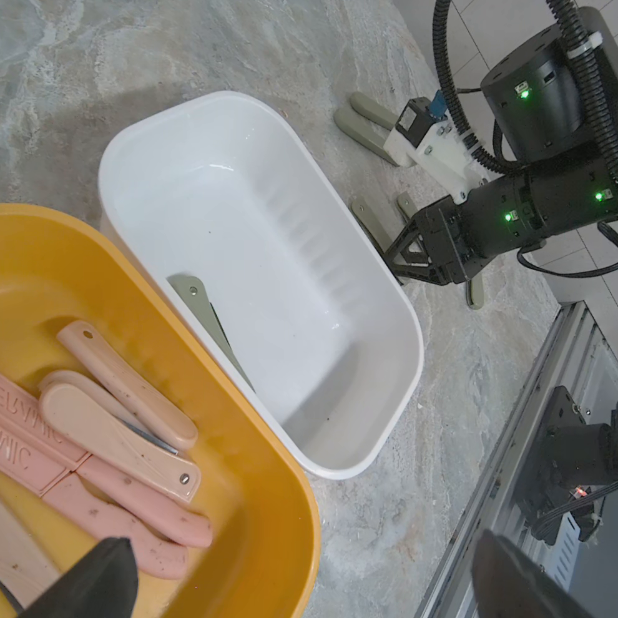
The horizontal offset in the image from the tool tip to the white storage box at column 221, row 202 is 70mm left.
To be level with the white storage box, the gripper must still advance 268mm.
